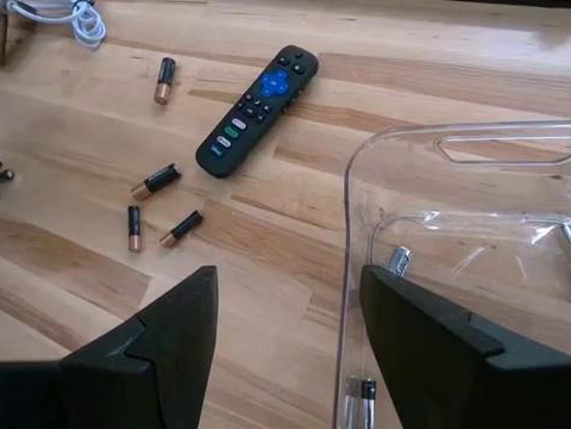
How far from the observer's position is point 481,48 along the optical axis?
13.18 inches

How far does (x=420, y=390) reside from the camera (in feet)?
0.25

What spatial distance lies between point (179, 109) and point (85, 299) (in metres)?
0.20

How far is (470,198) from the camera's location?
0.983 feet

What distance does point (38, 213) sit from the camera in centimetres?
38.6

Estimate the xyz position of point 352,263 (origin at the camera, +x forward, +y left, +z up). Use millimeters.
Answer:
(300, -51, -38)

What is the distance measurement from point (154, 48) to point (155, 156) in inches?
5.36

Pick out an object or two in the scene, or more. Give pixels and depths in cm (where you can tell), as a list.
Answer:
- white cable (85,22)
- black remote (257,107): 34.0 cm

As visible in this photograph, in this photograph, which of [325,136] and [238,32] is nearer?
[325,136]

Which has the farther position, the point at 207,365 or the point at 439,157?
the point at 439,157

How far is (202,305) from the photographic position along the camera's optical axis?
0.08m

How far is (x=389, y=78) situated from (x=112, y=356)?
13.42 inches

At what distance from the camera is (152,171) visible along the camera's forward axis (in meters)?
0.37

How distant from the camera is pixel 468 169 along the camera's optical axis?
1.007ft

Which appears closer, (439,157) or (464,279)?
(464,279)

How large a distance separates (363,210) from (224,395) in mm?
180

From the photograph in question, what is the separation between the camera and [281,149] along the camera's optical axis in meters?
0.35

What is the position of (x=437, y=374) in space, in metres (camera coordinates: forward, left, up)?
(0.072, -0.027, -0.029)
